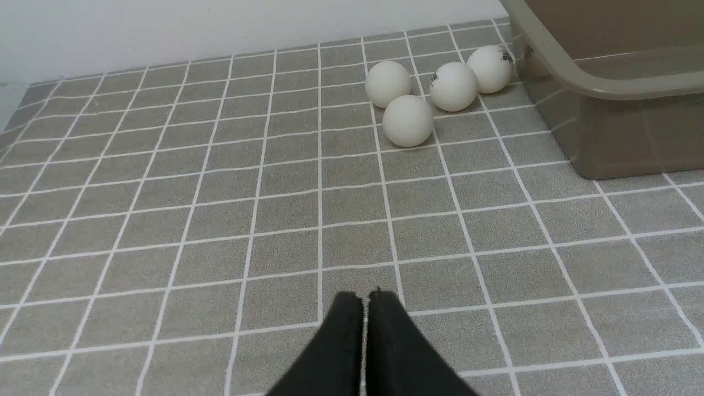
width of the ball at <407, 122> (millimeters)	38
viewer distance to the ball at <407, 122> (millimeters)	378
